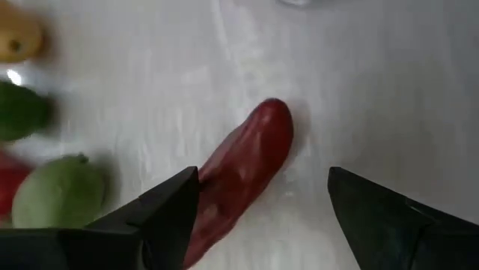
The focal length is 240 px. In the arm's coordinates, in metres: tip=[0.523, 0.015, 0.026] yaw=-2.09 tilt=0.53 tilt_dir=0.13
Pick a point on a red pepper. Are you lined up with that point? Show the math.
Red pepper: pixel (247, 165)
Going straight down, the gripper lands at: (264, 179)
Offset right in the image ≈ -0.007 m
Offset up in the image ≈ 0.006 m
Image right, in the arm's axes = (cos(yaw), sin(yaw)) = (cos(-2.09), sin(-2.09)) = (-0.496, -0.868)
Image up, in the arm's axes = (-sin(yaw), cos(yaw)) = (0.868, -0.496)
Move = offset right · image right + offset up · image up = -0.007 · (-0.496, -0.868) + 0.006 · (0.868, -0.496) = (0.009, 0.003) m
Target = tip + move = (0.523, 0.015) + (0.009, 0.003) = (0.532, 0.018) m
Distance to move = √(0.009² + 0.003²) = 0.009 m
Lined up (within 0.02 m)? 0.009 < 0.02, so yes
